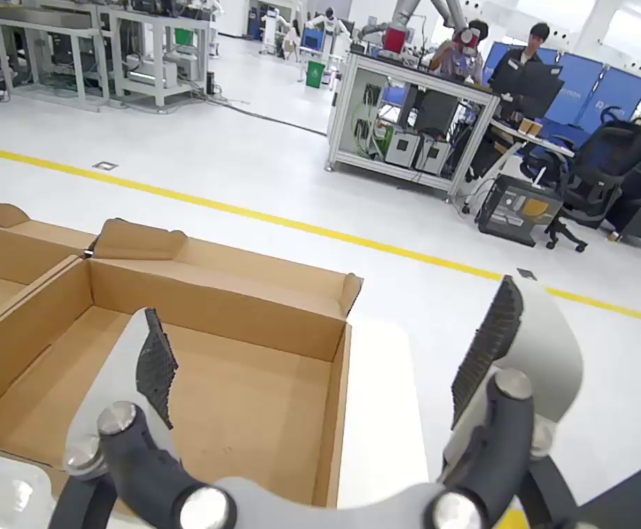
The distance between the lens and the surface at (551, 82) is 91.9 in.
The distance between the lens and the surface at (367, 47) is 115.1 in.
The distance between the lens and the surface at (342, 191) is 108.0 in.
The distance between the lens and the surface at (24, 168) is 81.9 in.
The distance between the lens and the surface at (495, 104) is 104.4 in.
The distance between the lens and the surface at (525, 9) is 195.8 in.
